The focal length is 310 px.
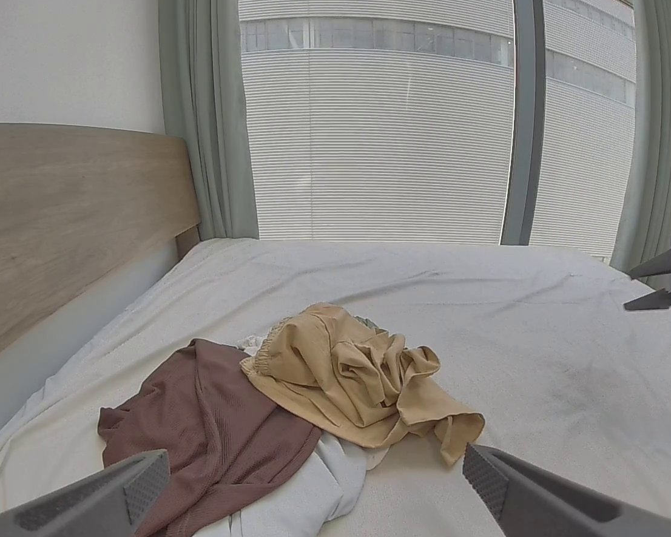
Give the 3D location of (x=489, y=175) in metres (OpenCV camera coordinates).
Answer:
(0.793, -0.484, 1.529)

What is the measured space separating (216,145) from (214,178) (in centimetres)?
14.1

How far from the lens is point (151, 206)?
94.3cm

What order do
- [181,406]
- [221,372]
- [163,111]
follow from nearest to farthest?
[181,406], [221,372], [163,111]

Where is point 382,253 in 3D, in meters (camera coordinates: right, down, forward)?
(0.186, -0.059, 1.244)

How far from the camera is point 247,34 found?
1.246 meters

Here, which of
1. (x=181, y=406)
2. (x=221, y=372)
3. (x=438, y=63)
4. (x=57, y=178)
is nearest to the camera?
(x=181, y=406)

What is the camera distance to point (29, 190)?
44.4 cm

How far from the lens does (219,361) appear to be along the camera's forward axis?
453 mm

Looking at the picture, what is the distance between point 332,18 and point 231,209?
101.1 centimetres

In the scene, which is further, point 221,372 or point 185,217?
point 185,217

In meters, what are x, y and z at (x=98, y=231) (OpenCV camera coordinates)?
(-0.592, -0.105, 0.665)

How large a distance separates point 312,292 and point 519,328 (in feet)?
1.765

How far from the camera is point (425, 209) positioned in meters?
1.552

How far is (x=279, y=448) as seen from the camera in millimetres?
330

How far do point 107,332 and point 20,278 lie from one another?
23.8 cm

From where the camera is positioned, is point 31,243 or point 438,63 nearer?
point 31,243

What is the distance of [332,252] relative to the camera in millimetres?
1240

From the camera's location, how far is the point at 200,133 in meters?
1.213

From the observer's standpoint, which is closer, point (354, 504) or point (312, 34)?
point (354, 504)

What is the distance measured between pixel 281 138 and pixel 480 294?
1.084 m

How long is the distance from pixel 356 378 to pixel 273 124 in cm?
130.1

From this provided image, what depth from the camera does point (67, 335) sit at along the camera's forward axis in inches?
21.10
